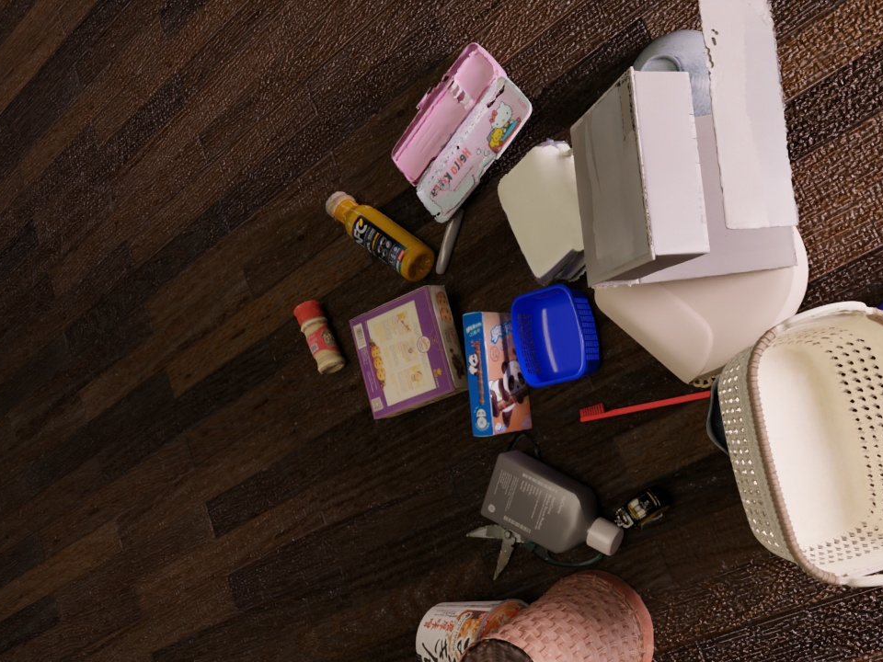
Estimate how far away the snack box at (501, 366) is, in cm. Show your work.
Endpoints: (491, 312), (502, 434)
Actual size ~ 15.3 cm
Apparent size = sqrt((502 - 491)**2 + (434 - 312)**2) = 122 px
Focal length ~ 840 px
Depth = focal length * actual size / apparent size = 840 * 15.3 / 122 = 105.3 cm
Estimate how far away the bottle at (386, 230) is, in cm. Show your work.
Endpoints: (329, 197), (430, 272)
Actual size ~ 17.5 cm
Apparent size = sqrt((430 - 329)**2 + (272 - 197)**2) = 126 px
Depth = focal length * actual size / apparent size = 840 * 17.5 / 126 = 116.7 cm
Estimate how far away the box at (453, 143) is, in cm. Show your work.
Endpoints: (511, 79), (417, 197)
Actual size ~ 19.8 cm
Apparent size = sqrt((511 - 417)**2 + (197 - 79)**2) = 151 px
Depth = focal length * actual size / apparent size = 840 * 19.8 / 151 = 110.1 cm
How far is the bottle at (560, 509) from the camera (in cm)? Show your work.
Endpoints: (490, 478), (619, 545)
Actual size ~ 17.6 cm
Apparent size = sqrt((619 - 490)**2 + (545 - 478)**2) = 145 px
Depth = focal length * actual size / apparent size = 840 * 17.6 / 145 = 102.0 cm
